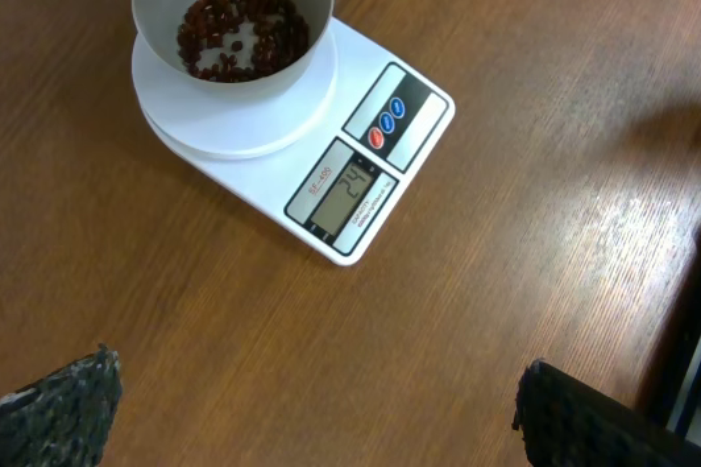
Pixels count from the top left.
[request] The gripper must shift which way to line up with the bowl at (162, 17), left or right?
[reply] left
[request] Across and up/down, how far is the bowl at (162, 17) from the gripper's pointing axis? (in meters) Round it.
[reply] left by 0.11, up by 0.07
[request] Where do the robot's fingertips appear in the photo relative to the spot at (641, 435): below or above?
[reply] above
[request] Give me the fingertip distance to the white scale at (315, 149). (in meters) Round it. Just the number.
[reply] 0.23
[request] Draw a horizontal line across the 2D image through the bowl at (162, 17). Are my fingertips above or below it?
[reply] below
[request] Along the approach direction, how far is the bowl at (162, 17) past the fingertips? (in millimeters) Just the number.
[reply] 237
